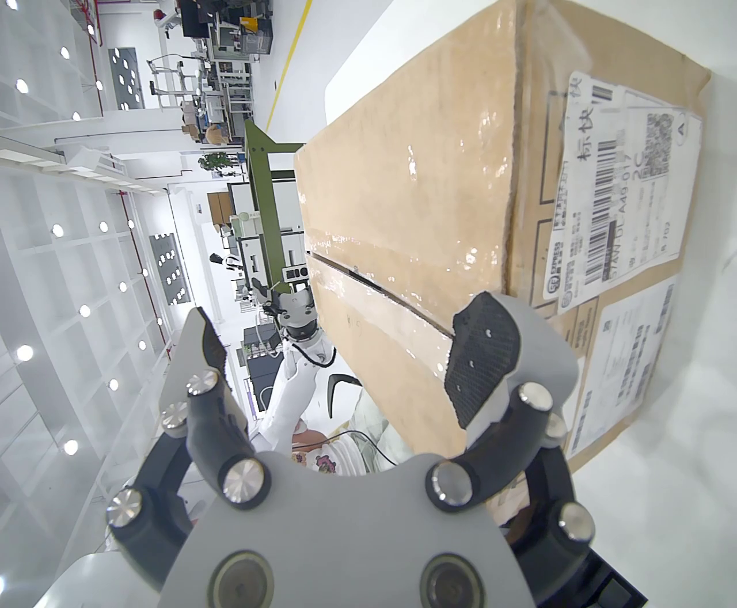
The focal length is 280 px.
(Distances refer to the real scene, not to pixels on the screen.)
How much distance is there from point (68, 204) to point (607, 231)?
283.43 inches

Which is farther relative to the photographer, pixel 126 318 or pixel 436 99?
pixel 126 318

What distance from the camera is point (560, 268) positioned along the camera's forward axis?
0.316 feet

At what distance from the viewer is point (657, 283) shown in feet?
0.434

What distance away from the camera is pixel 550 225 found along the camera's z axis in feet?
0.290

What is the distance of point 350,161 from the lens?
17.7cm

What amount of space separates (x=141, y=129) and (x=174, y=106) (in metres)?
0.775

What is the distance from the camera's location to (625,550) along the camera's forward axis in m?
0.213

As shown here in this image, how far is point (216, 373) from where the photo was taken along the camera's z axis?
0.267 ft

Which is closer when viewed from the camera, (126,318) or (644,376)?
(644,376)

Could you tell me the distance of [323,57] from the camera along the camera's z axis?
6.716 ft

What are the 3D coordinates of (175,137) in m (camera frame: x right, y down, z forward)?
(-3.704, -3.115, 5.152)

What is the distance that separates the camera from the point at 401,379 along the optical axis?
0.192 metres

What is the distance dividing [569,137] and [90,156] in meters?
7.219

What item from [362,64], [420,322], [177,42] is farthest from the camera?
[177,42]

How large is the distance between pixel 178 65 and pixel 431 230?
6.723 meters

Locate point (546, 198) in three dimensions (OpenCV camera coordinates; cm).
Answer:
(5.8, -3.1, 8.4)

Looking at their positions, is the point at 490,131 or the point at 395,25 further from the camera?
the point at 395,25

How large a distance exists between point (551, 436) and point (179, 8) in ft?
16.925

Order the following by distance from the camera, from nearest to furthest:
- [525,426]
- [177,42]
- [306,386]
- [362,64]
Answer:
[525,426] → [362,64] → [306,386] → [177,42]

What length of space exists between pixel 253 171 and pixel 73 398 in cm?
582.5

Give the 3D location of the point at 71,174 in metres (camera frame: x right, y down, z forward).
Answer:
(-5.448, -2.251, 4.642)

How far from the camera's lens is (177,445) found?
71mm
